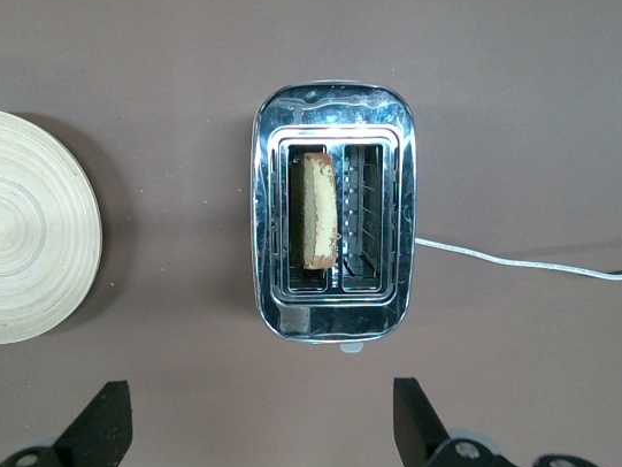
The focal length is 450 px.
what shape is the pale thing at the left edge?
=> Round, like a disc
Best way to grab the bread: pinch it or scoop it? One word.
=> Pinch
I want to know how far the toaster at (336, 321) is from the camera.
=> 43.1 cm.
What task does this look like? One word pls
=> Toasting
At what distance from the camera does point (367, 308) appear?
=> 43.1 cm.
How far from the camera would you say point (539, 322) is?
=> 64.0 cm.
